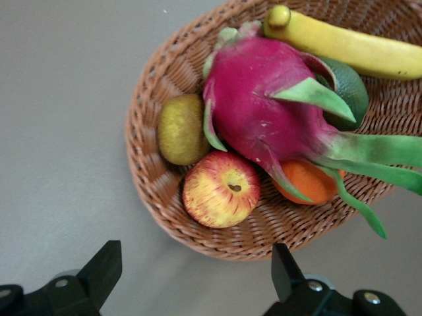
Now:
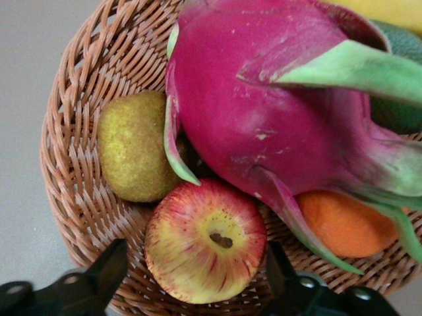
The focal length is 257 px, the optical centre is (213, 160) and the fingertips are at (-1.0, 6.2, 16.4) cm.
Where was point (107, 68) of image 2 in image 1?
[166, 78]
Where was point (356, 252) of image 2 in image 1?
[313, 199]
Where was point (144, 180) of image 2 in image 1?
[188, 149]
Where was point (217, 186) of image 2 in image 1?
[232, 155]
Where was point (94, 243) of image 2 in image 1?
[154, 187]
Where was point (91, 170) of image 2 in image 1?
[152, 142]
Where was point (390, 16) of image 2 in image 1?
[341, 56]
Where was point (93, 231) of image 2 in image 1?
[153, 180]
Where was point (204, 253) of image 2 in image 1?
[226, 191]
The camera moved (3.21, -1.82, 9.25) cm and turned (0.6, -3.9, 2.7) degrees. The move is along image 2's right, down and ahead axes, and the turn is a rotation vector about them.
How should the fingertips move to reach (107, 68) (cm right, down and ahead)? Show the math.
Match in image 1: (166, 78)
Lens distortion: small
Corrected for the turn = (166, 78) rotated by (-0.6, 3.9, -2.7) degrees = (180, 84)
Shift in x = 180 - 107 = 73 px
Pixels from centre = 180 - 213 = -33 px
Depth = (focal length * move right - pixels from centre * move ahead) / shift = (257 * 3.21 - (-33) * 9.25) / 73 = (824.97 - (-305.25)) / 73 = 1130.22 / 73 = 15.5 cm
Right of the camera = (x - centre x) * depth / focal length = (107 - 213) * 15.5 / 257 = -6.4 cm
Down from the camera = (y - centre y) * depth / focal length = (68 - 160) * 15.5 / 257 = -5.5 cm
From the fingertips = (right, down, depth) - fingertips = (-6.4, -5.5, 15.5) - (-1.0, 6.2, 16.4) = (-5.4, -11.7, -0.9) cm
Would closing now pinch that exact spot? no
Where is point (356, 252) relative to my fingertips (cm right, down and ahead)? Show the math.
Match in image 1: (313, 199)
Lens distortion: small
Corrected for the turn = (313, 199) rotated by (-0.6, 3.9, -2.7) degrees = (336, 198)
Shift in y = 198 - 252 = -54 px
Pixels from centre = 198 - 160 = 38 px
Depth = (focal length * move down - pixels from centre * move ahead) / shift = (257 * (-1.82) - 38 * 9.25) / (-54) = (-467.74 - 351.5) / (-54) = -819.24 / (-54) = 15.2 cm
Right of the camera ≈ 8.6 cm
Down from the camera ≈ 5.5 cm
From the fingertips = (right, down, depth) - fingertips = (8.6, 5.5, 15.2) - (-1.0, 6.2, 16.4) = (9.6, -0.7, -1.2) cm
Would closing now pinch that exact spot? no
